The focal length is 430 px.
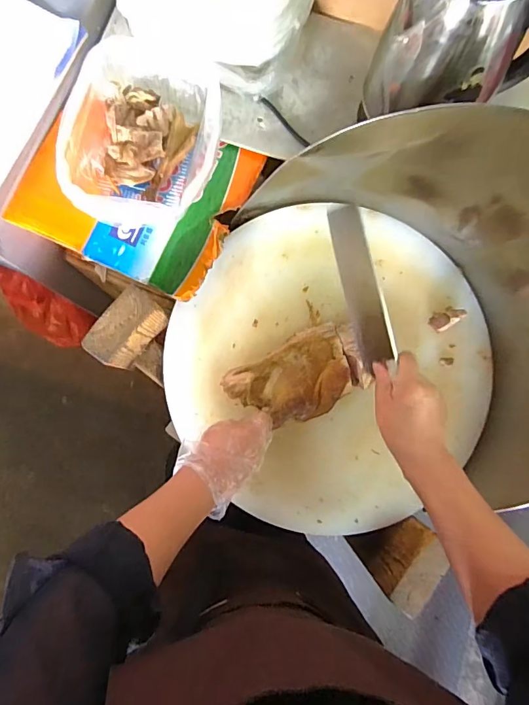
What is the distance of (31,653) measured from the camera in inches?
11.10

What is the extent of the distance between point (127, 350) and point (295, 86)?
1.465 feet

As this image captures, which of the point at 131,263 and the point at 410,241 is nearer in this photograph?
the point at 131,263

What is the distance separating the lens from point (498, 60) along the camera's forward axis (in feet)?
1.511

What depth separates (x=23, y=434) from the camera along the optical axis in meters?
1.299

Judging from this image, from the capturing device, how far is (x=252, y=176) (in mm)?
623

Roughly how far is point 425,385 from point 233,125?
44.7 cm

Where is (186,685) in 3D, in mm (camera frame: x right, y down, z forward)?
(-44, 190, 245)

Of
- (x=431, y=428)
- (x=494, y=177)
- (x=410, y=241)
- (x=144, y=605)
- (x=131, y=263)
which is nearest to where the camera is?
(x=144, y=605)

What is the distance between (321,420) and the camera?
2.066 ft

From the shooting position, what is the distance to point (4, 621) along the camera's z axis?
30.0 cm

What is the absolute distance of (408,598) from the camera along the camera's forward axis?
541 millimetres

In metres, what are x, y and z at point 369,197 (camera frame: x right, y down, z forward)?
(0.150, -0.221, 0.615)

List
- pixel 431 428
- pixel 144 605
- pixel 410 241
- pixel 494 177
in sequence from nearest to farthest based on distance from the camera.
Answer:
pixel 144 605
pixel 431 428
pixel 494 177
pixel 410 241

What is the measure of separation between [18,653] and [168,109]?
613 mm

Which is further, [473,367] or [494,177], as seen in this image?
[473,367]

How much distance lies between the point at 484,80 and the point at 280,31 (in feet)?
0.816

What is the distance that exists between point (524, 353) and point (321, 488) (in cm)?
35.9

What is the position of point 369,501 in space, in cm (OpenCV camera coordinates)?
(14.9, 21.1, 61.3)

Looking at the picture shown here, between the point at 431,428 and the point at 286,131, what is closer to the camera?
the point at 431,428

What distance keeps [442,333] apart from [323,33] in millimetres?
474

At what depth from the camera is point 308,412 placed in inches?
23.05

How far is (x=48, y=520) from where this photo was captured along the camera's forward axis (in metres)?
1.290
